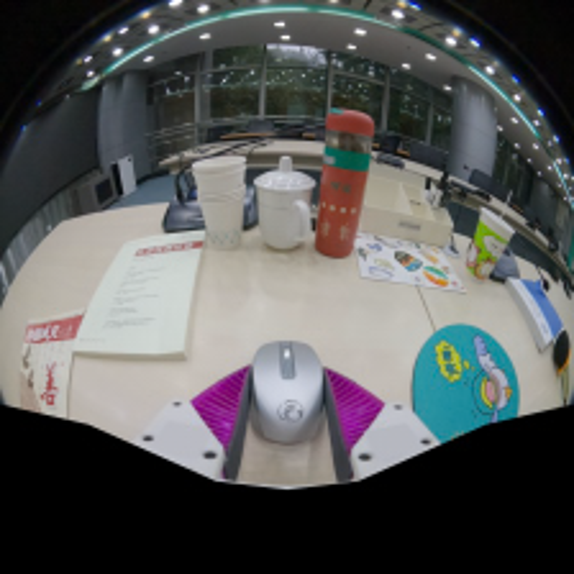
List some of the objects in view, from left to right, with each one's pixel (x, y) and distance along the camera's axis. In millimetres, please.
white paper document: [139, 306], 240 mm
white paper cup: [206, 183], 268 mm
white paper cup: [221, 219], 314 mm
white paper cup: [226, 165], 258 mm
white paper cup: [237, 193], 297 mm
white lidded mug: [285, 193], 276 mm
red thermos bottle: [349, 137], 227 mm
sticker sheet: [380, 260], 350 mm
beige box: [390, 208], 406 mm

